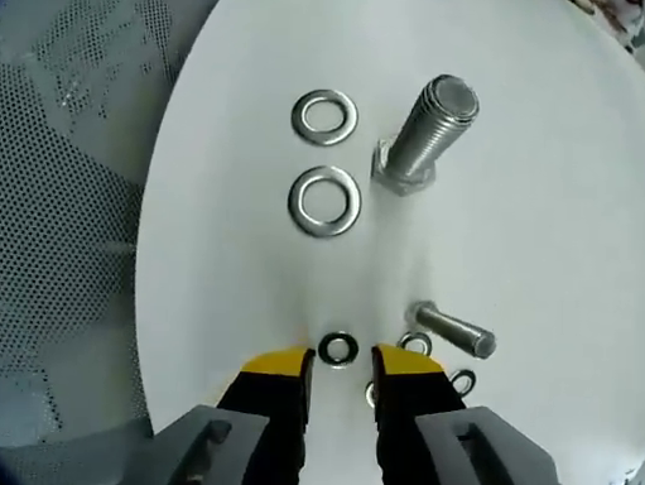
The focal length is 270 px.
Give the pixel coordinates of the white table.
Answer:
(564, 179)

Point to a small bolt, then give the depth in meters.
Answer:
[457,332], 0.080 meters

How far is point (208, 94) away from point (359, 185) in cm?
11.4

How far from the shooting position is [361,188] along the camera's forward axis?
0.135 meters

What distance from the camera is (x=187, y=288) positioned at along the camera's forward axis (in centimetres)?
13.3

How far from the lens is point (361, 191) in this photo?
0.443 ft

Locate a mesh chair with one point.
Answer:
(46, 179)

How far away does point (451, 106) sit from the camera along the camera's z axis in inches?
2.65

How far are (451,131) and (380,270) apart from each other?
7.6 cm

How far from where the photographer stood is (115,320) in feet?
0.457

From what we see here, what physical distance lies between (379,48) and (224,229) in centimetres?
15.3

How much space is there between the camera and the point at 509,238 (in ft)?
0.432

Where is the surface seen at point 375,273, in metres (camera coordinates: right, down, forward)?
(0.026, 0.016, 0.131)

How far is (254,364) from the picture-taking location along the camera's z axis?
8.9cm

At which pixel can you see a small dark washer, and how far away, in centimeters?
(340, 349), 12.9 centimeters

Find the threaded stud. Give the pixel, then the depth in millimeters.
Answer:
[427, 133], 82 millimeters

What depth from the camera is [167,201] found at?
137mm

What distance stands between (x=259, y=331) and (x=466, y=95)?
137mm

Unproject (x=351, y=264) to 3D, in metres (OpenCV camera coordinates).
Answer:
(0.014, 0.011, 0.132)
